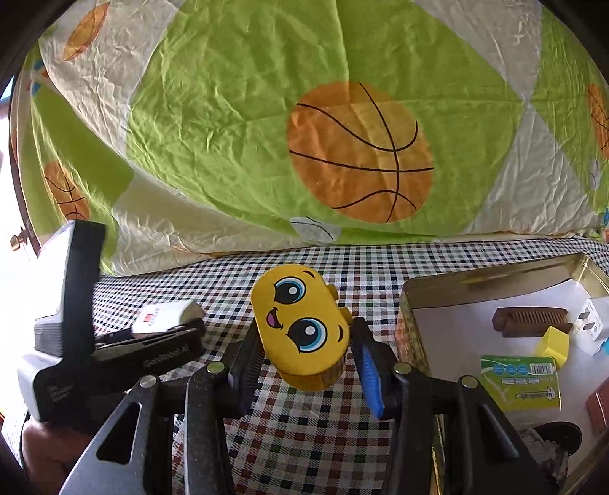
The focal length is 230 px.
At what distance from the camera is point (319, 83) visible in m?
0.18

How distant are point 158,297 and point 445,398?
0.35 meters

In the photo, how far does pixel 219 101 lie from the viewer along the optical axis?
7.56 inches

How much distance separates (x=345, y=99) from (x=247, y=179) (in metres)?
0.14

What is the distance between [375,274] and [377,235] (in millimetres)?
65

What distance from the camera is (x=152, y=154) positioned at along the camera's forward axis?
0.760 ft

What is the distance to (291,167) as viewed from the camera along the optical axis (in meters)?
0.23

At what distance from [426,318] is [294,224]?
0.629 feet

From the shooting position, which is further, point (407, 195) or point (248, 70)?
point (407, 195)

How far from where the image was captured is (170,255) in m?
0.33

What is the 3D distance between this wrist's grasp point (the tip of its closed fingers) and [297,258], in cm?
19.4

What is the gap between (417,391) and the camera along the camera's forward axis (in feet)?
0.20

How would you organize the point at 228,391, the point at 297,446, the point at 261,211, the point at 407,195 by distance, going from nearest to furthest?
the point at 228,391, the point at 297,446, the point at 407,195, the point at 261,211

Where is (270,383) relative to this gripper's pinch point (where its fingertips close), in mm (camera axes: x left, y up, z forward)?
(31, -60, 38)

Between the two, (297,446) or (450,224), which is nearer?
(297,446)

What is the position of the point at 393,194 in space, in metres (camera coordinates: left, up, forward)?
(-0.094, 0.074, 0.237)

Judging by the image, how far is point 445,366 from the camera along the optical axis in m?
0.14

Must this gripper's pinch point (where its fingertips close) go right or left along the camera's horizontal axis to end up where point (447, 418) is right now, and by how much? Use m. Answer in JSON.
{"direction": "right", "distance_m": 0.049}

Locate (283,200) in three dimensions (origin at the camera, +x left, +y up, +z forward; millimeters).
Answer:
(27, 70, 257)

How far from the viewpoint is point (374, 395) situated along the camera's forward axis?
0.229 feet

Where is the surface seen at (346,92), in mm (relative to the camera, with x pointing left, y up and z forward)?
(-39, 166, 183)

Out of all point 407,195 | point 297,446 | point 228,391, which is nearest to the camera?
point 228,391

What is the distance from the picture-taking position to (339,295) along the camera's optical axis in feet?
0.80

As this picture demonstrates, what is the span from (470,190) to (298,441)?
30.6cm

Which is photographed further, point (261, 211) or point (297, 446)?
point (261, 211)

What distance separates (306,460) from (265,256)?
274 millimetres

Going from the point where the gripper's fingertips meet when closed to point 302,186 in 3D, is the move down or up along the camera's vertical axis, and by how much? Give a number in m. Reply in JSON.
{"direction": "up", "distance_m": 0.118}
